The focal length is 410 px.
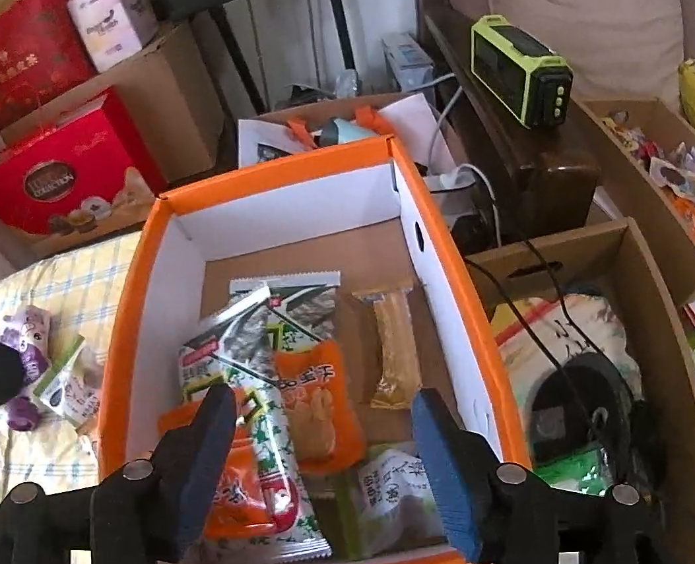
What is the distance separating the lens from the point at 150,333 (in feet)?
0.734

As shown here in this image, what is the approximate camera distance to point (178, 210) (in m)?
0.272

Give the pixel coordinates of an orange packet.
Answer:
[238,493]

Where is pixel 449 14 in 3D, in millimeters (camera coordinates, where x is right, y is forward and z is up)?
(225, 717, 570)

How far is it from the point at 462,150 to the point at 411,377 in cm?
51.4

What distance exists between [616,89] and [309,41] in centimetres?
69.8

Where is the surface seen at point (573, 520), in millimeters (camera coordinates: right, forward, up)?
(46, 62, -47)

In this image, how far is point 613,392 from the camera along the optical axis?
13.14 inches

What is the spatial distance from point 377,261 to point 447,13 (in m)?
0.739

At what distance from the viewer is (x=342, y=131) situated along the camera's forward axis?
636 mm

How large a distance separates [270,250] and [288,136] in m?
0.436

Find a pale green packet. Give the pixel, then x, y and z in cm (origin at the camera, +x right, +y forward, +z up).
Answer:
(393, 499), at (2.3, 17.2, -10.2)

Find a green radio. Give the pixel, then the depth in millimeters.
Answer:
[519,67], 361 millimeters

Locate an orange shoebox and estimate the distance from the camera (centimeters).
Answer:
(122, 338), 20.2 centimeters

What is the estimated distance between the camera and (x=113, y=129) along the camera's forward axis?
512mm

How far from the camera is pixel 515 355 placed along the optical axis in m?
0.390

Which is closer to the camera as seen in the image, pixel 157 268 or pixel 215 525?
pixel 215 525

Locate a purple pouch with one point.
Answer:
[27,351]

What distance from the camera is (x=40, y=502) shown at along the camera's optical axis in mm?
57

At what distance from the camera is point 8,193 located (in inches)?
20.46

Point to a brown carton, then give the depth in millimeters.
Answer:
(670,311), 293 millimeters

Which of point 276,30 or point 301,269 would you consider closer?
point 301,269

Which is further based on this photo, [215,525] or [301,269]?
[301,269]
